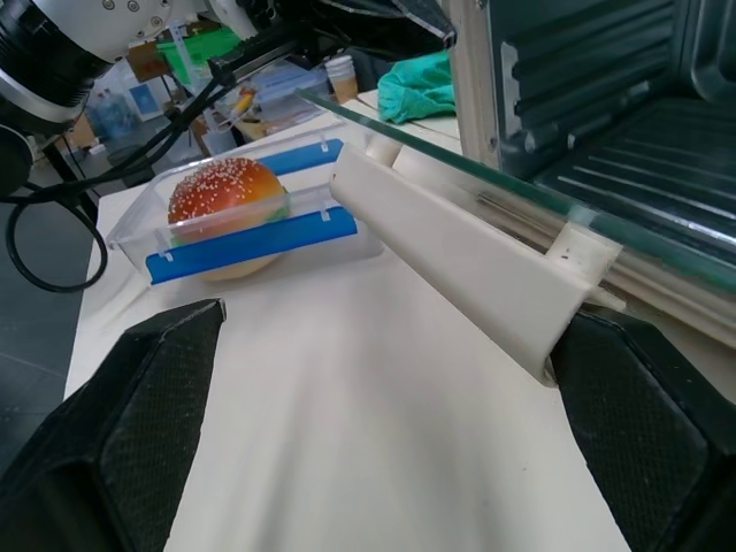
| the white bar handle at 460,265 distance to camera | 11 centimeters |
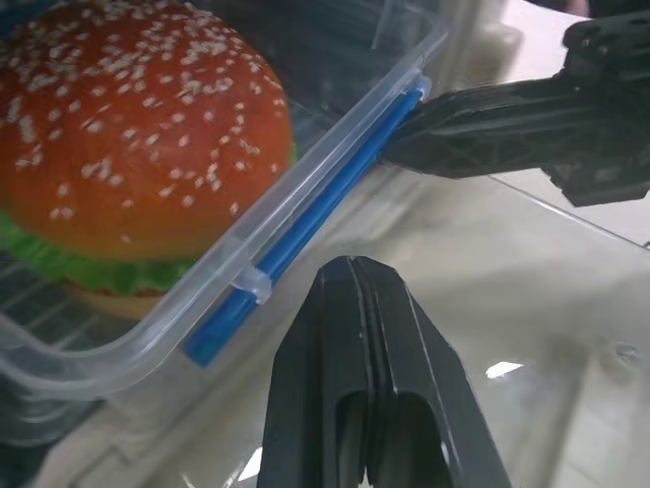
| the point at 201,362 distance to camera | 10 centimeters |
